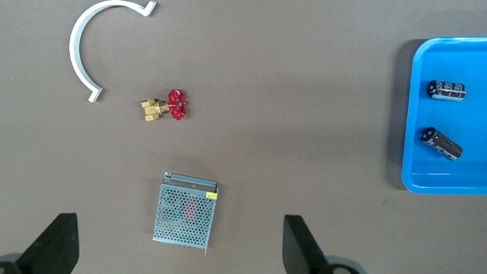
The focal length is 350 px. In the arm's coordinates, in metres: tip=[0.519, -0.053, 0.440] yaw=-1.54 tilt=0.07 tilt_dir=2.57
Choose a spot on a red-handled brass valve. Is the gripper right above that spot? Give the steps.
Red-handled brass valve: pixel (154, 108)
Going straight down, the gripper lands at: (206, 102)
Offset right in the picture ≈ -0.086 m
Offset up in the picture ≈ -0.006 m
Picture right, in the arm's axes = (cos(yaw), sin(yaw)) = (cos(-1.54), sin(-1.54)) = (0.031, -1.000)
Picture up, in the arm's axes = (-sin(yaw), cos(yaw)) = (1.000, 0.031)
Move = offset right * picture right + offset up * picture up = -0.086 * (0.031, -1.000) + (-0.006) * (1.000, 0.031) = (-0.009, 0.086) m
New position = tip + move = (0.519, -0.053) + (-0.009, 0.086) = (0.510, 0.033) m
Distance to move = sqrt((-0.009)^2 + 0.086^2) = 0.086 m
Lined up (within 0.02 m)? 0.086 >= 0.02, so no
